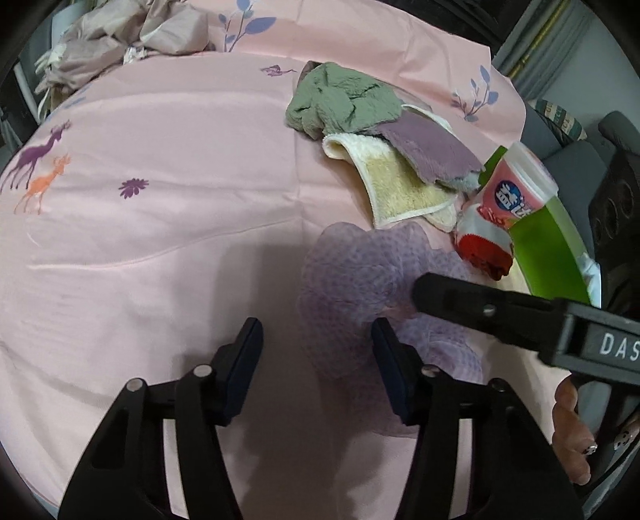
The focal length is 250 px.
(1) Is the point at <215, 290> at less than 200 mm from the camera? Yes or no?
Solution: yes
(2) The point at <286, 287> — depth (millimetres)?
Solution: That's 137 mm.
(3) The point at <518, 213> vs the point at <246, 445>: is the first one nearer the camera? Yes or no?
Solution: no
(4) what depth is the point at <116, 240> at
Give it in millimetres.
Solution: About 115 mm.
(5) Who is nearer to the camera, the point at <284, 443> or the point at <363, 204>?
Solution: The point at <284, 443>.
